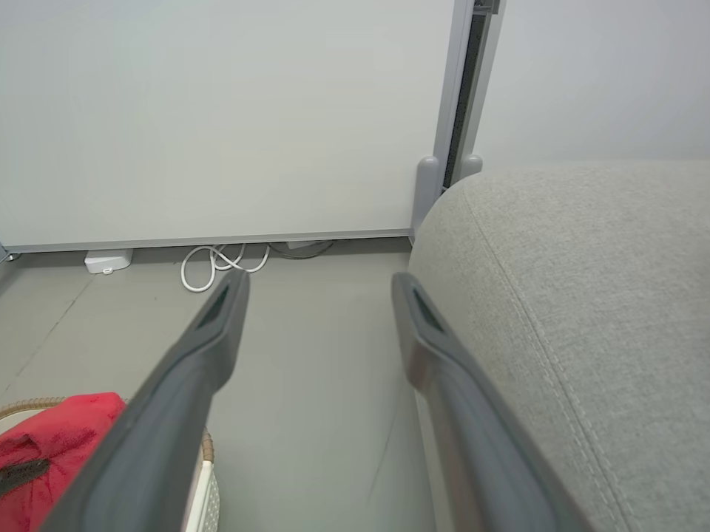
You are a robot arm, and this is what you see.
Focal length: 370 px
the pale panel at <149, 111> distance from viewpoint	22.9 in
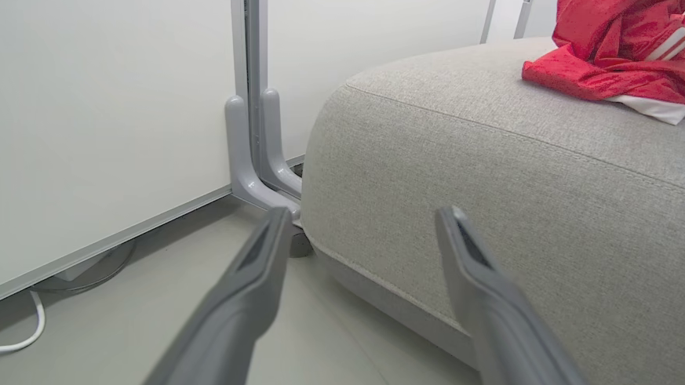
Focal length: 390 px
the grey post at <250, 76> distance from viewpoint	26.8 in
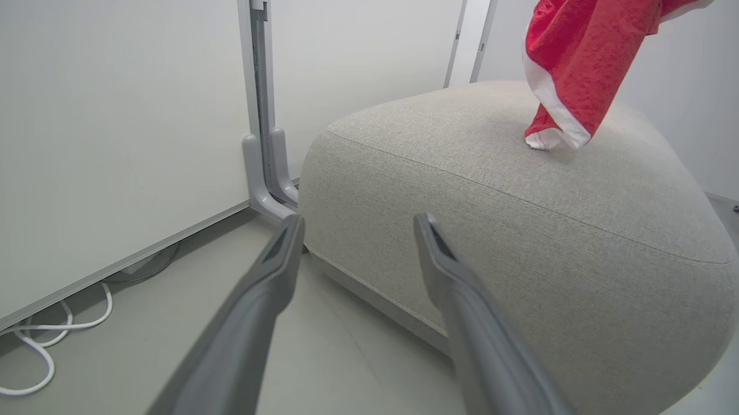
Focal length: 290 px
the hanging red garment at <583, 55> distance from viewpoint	11.7 in
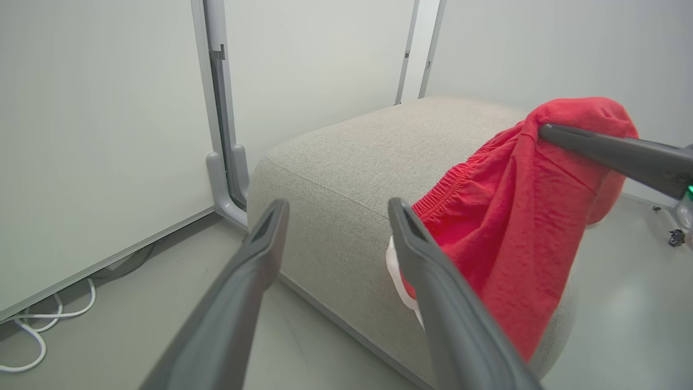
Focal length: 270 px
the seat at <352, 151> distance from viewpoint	18.9 in
